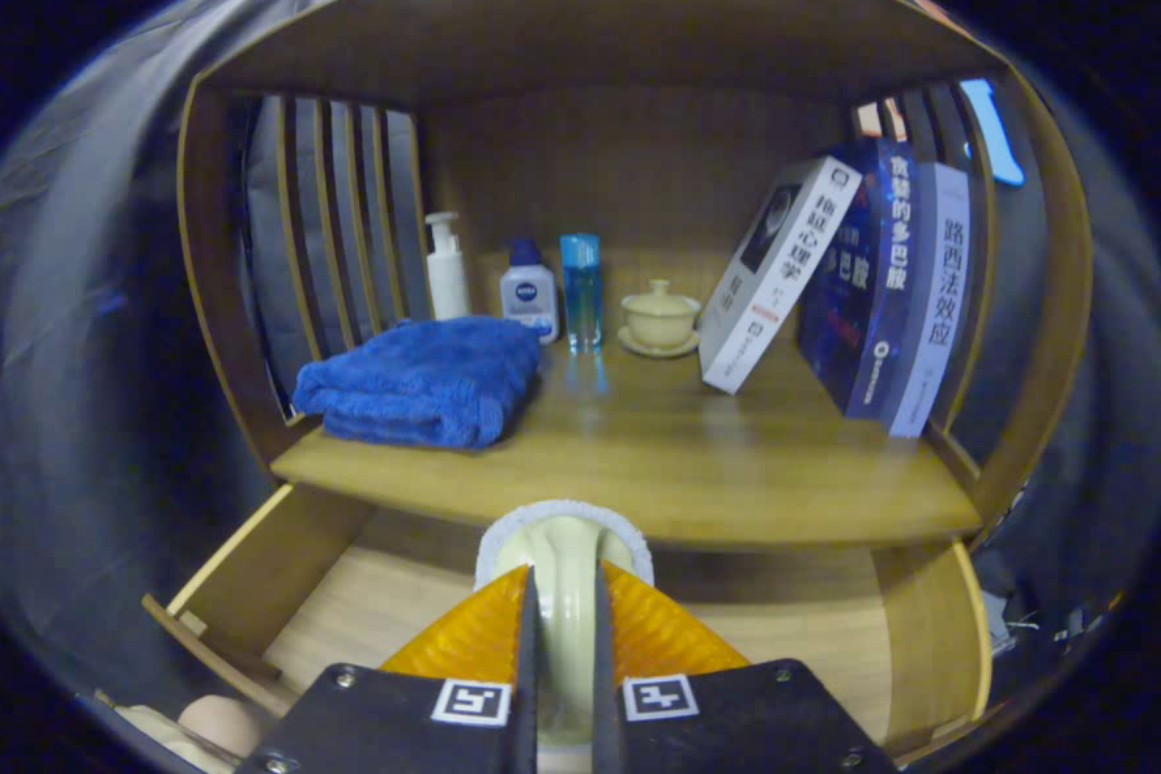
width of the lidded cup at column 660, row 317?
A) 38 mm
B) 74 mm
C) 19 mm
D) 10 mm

B

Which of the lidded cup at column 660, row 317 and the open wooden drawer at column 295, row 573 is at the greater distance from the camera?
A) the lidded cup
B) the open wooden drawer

A

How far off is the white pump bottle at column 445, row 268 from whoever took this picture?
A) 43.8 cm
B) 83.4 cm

A

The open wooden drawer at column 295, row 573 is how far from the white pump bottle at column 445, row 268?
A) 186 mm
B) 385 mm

B

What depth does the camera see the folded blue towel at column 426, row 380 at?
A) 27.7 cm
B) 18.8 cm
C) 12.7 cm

A

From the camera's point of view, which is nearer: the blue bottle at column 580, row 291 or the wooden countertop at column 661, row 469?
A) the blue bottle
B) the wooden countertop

B

